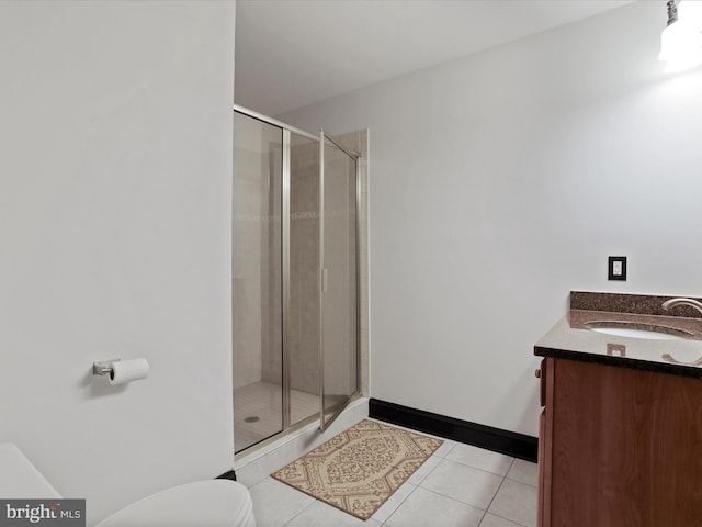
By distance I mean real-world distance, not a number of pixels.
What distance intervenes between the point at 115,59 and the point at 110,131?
238mm

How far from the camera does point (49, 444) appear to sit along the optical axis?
3.70 ft

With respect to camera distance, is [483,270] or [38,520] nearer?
[38,520]

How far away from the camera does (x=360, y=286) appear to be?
9.39 ft

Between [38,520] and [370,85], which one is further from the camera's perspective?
[370,85]

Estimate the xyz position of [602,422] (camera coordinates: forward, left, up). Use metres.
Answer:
(1.17, -0.75, -0.47)

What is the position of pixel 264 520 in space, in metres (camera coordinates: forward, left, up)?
(1.71, 0.37, -1.12)

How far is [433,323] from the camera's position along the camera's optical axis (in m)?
2.55

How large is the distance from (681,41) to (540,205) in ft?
2.87

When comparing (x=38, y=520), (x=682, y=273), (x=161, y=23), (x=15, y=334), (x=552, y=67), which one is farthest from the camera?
(x=552, y=67)

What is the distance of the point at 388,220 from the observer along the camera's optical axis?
2.73m

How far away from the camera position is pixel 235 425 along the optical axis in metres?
2.07

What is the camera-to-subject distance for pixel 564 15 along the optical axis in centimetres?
203

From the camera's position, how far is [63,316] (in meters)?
1.16

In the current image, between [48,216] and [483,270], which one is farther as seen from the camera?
[483,270]

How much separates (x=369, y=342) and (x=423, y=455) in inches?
33.0

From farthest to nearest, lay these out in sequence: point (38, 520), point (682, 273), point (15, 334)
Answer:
point (682, 273), point (15, 334), point (38, 520)

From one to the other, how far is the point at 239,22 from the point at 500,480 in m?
2.74

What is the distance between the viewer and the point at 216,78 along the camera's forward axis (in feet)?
5.27

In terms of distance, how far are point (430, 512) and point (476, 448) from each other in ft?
2.32

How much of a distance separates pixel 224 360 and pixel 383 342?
1.39m

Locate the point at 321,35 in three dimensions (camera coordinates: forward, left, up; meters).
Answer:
(2.21, 0.16, 1.28)

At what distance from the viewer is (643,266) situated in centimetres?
190
